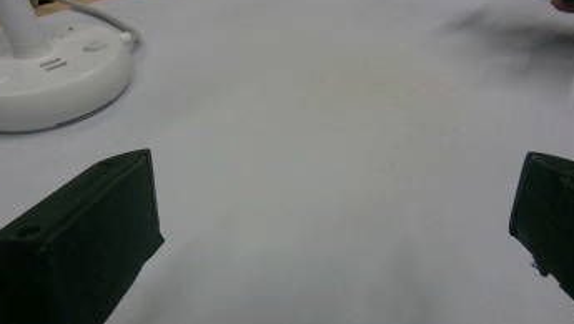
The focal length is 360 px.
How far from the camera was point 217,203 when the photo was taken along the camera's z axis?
0.196 meters

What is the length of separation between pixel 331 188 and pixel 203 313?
9.3 centimetres

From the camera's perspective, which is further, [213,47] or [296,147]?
[213,47]

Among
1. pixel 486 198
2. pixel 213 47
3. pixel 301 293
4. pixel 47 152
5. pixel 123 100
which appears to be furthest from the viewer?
pixel 213 47

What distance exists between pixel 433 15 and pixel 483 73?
13.4cm

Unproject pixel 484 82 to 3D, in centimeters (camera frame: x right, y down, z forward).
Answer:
(16.7, -6.7, 29.5)

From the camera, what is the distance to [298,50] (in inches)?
13.12

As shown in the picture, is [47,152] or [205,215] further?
[47,152]

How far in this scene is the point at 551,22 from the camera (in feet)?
1.280

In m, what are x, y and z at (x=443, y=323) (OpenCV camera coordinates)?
(0.065, 0.067, 0.149)

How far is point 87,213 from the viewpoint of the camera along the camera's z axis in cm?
6.7

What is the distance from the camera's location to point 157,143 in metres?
0.231

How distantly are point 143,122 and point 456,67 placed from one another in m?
0.264

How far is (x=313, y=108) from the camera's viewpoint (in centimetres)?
26.3

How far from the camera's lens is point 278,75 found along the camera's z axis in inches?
11.73

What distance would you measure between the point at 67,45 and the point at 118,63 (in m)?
0.043

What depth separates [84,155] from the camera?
0.729 feet

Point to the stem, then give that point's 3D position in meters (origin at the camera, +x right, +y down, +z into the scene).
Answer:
(10,0), at (-0.171, -0.100, 0.225)
